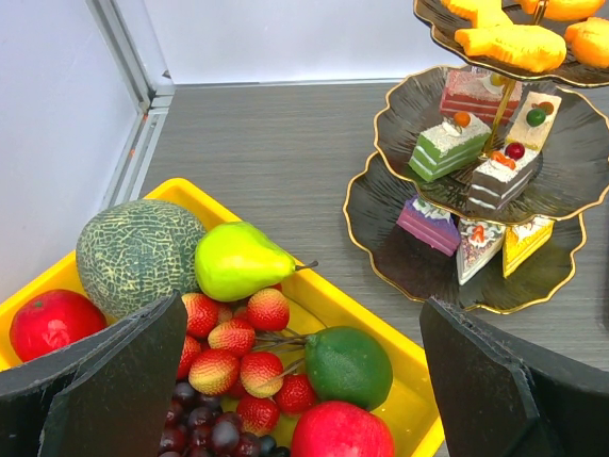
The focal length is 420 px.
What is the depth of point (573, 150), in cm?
35.9
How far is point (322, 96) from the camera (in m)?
0.624
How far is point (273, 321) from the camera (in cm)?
36.0
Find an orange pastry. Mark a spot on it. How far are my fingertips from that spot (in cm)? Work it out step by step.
Where the fingertips would meet: at (305, 309), depth: about 14.9 cm
Orange pastry: at (532, 48), depth: about 23.5 cm
Forward = object depth - fingertip depth = 23.5 - 14.9 = 8.6 cm
Right of the fingertips: about 12.7 cm
Down from the fingertips: about -13.7 cm
Total distance = sqrt(forward^2 + right^2 + down^2) = sqrt(8.6^2 + 12.7^2 + (-13.7)^2) = 20.6 cm
